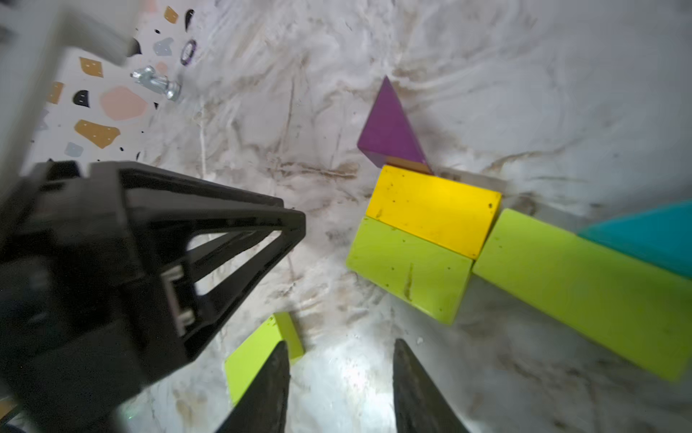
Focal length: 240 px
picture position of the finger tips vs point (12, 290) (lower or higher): lower
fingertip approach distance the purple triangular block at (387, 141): 0.064 m
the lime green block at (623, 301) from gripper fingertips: 0.097 m
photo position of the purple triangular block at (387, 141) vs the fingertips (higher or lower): higher
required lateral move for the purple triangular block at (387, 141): right
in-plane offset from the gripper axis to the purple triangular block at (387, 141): right by 0.023 m; up by 0.064 m
